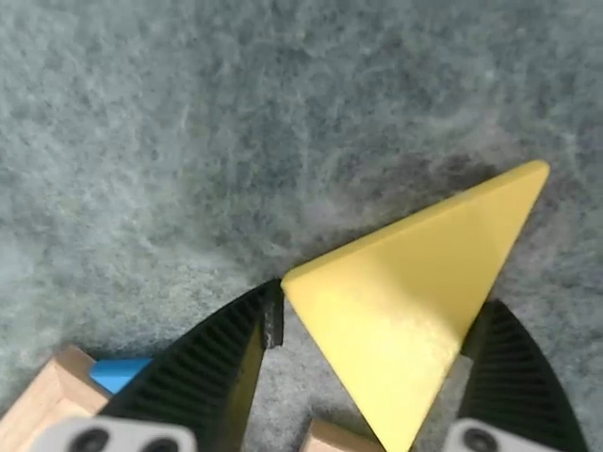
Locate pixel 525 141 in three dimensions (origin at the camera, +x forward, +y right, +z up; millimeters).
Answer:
(98, 49, 19)

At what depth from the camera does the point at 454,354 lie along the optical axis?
0.112 metres

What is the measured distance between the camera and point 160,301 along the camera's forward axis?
0.127 meters

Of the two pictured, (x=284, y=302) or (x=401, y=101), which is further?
(x=284, y=302)

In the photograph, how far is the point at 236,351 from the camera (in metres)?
0.095

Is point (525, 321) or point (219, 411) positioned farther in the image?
point (525, 321)

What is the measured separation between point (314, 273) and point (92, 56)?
0.248 feet

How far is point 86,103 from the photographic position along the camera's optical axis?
10.7cm

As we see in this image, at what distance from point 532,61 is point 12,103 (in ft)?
0.415

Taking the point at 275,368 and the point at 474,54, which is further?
the point at 275,368

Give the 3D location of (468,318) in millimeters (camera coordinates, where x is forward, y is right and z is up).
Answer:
(107, 40, -23)

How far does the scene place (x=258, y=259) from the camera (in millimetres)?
118

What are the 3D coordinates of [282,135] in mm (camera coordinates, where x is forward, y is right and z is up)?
(104, -7, 22)

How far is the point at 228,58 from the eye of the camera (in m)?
0.099

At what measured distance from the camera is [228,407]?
0.271 ft

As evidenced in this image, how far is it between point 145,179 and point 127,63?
0.094ft

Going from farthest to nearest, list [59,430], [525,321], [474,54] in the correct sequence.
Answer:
[525,321] > [474,54] > [59,430]

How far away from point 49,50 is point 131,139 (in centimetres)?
2.8

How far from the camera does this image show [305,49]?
0.315ft

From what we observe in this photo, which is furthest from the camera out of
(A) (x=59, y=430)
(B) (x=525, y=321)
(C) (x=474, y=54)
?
(B) (x=525, y=321)

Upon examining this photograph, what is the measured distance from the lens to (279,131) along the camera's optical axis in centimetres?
10.4

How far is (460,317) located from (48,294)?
12.0 cm

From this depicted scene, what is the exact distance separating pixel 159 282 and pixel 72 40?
6.6 centimetres
